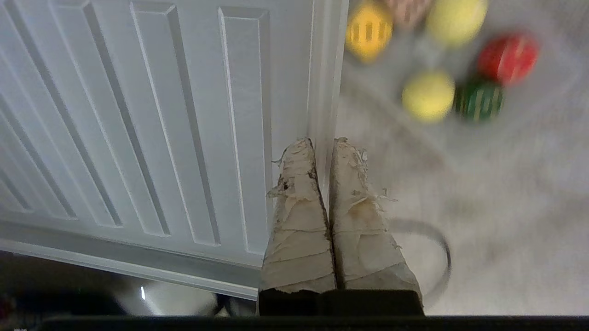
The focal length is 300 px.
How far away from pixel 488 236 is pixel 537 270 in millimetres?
158

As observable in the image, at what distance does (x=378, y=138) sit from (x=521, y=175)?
0.260 meters

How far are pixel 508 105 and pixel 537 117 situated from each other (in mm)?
79

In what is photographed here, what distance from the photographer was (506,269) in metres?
0.595

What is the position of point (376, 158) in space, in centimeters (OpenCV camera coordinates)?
(13.0, -1.4, 47.5)

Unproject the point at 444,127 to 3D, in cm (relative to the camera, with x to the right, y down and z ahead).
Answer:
(22.6, -6.1, 44.6)

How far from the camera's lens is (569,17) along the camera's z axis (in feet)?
1.249

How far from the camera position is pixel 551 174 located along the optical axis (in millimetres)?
490

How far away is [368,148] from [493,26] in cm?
22.4

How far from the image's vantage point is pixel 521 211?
1.726 ft

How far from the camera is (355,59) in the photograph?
40.5 cm

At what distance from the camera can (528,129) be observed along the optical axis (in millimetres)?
453

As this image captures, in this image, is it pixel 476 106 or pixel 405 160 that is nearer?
pixel 476 106

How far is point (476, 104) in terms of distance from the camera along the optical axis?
382 mm

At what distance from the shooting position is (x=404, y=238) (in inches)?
21.75

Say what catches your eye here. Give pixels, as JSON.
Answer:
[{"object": "ribbed clear lid", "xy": [152, 119]}]

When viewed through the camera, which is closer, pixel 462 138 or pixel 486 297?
pixel 462 138

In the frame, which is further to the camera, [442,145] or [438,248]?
[438,248]
